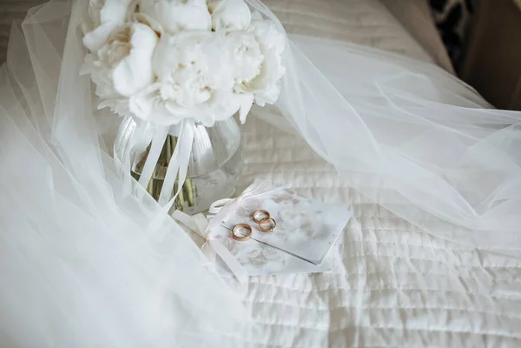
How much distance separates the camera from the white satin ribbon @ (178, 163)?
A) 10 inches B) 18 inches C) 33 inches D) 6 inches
C
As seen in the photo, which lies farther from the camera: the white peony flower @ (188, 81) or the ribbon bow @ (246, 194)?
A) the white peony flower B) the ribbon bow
B
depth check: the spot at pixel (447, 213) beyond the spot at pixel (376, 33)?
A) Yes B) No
B
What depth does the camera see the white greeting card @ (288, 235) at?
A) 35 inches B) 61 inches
A
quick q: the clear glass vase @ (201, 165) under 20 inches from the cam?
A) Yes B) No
B
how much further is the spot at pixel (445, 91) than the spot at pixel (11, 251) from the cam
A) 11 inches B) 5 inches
A
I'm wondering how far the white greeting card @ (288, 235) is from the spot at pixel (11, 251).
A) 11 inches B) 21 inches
A
